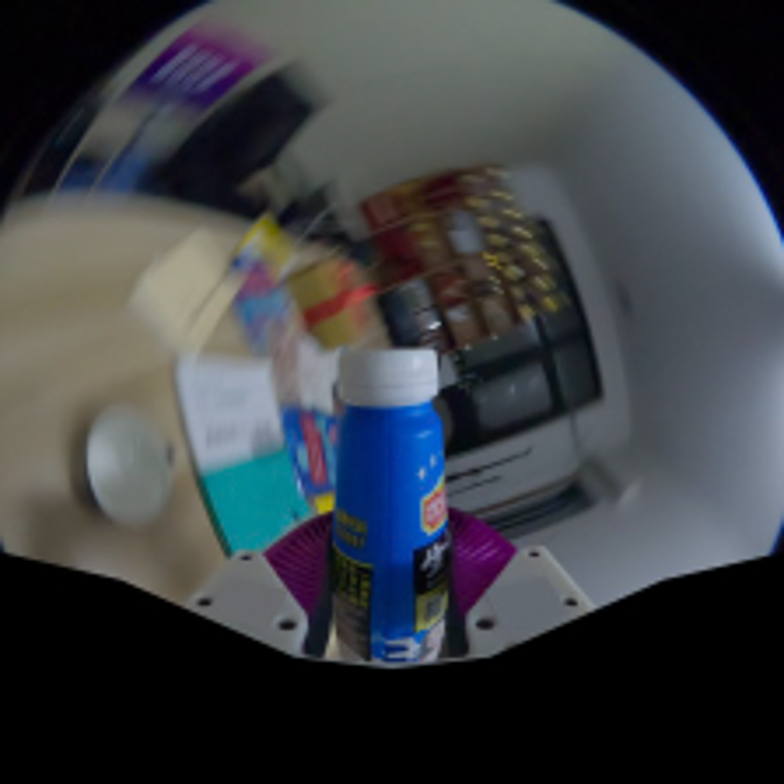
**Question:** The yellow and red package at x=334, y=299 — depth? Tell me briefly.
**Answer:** It's 65.9 centimetres away.

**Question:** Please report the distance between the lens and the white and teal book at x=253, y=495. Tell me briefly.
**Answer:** Looks like 36.7 centimetres.

